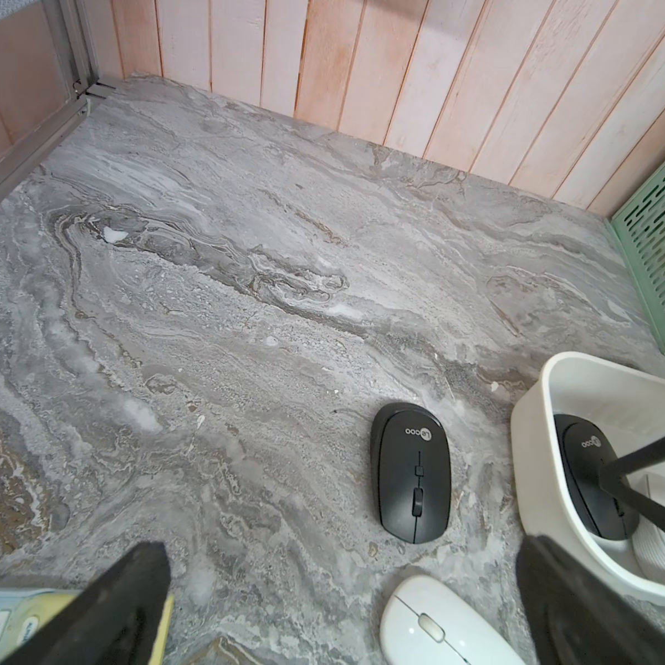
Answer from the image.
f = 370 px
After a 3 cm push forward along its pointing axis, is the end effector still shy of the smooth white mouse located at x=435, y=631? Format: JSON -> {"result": true}
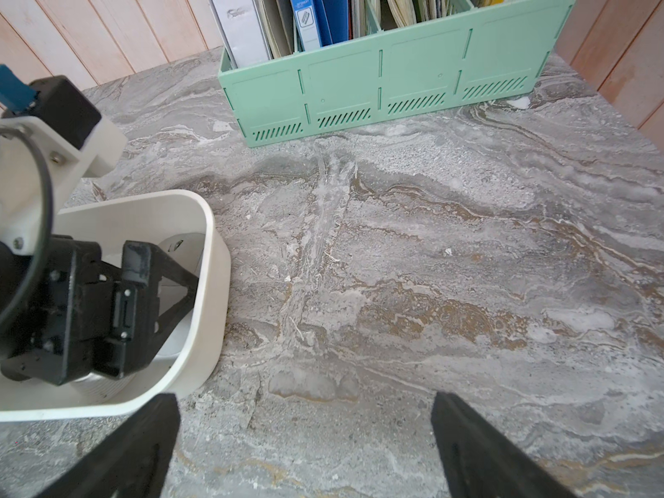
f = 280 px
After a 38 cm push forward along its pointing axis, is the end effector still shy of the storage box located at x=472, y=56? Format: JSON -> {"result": false}
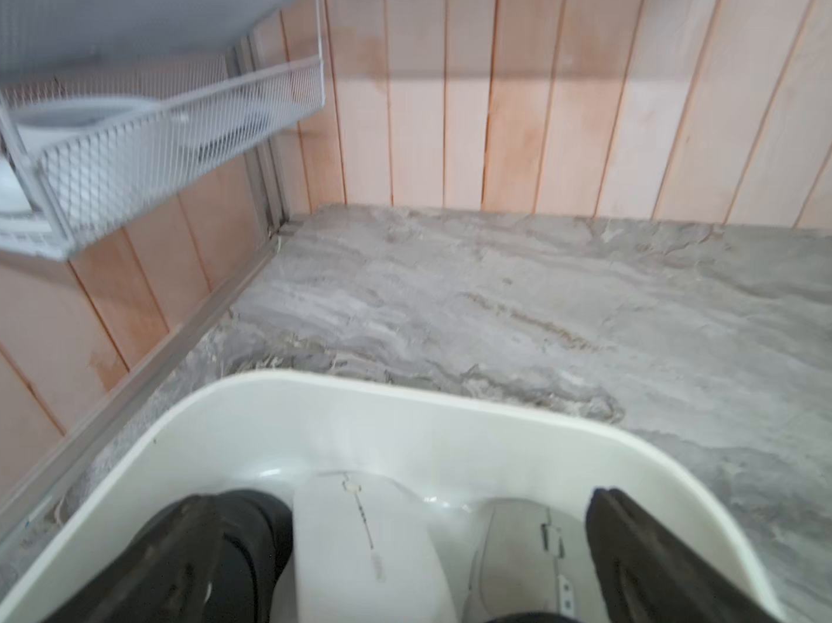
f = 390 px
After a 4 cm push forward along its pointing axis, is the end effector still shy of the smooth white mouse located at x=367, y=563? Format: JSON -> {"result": false}
